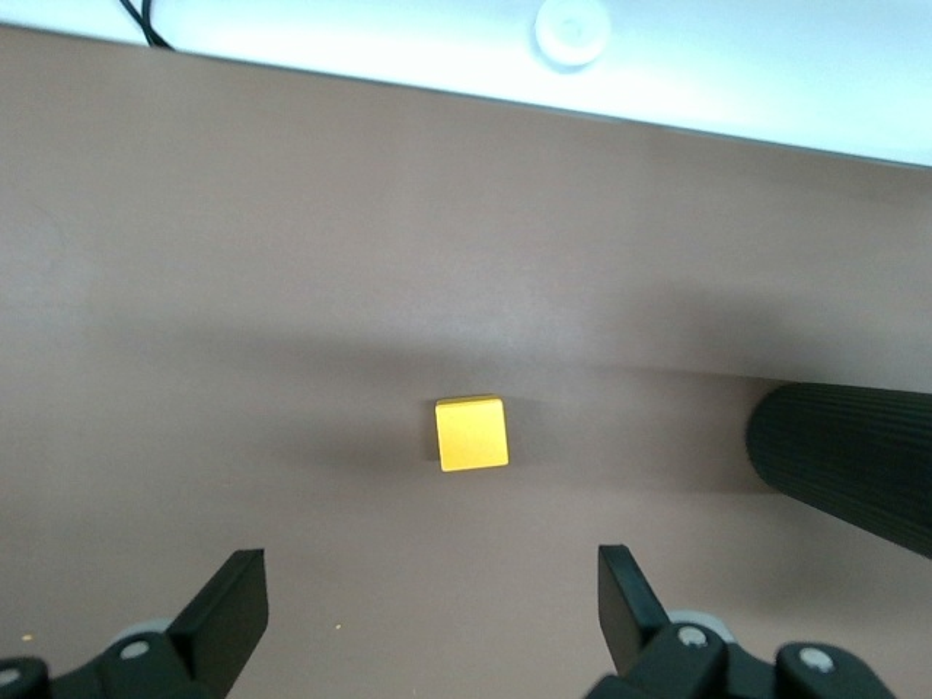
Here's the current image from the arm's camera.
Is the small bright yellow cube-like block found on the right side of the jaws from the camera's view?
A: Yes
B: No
A
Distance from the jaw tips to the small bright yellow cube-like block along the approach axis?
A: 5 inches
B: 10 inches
B
